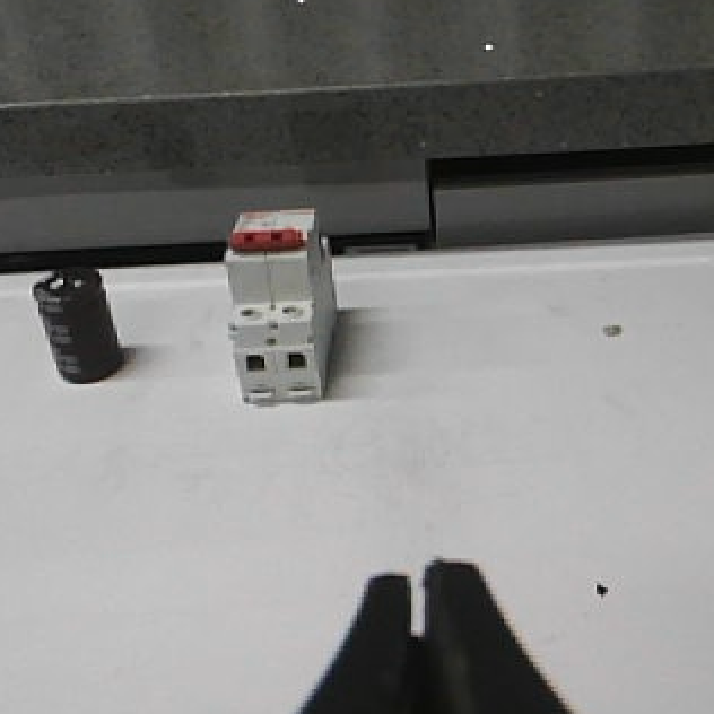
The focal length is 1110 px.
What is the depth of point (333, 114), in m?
0.535
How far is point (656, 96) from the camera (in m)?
0.524
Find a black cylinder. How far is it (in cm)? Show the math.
Pixel: (71, 299)
Endpoints: (62, 269), (94, 380)
Size in pixels = sqrt((94 - 62)**2 + (380 - 269)**2) = 116 px
True size ~ 5.1 cm
Depth = focal length * true size / size in pixels = 1110 * 5.1 / 116 = 48.8 cm
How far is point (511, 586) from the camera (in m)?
0.378
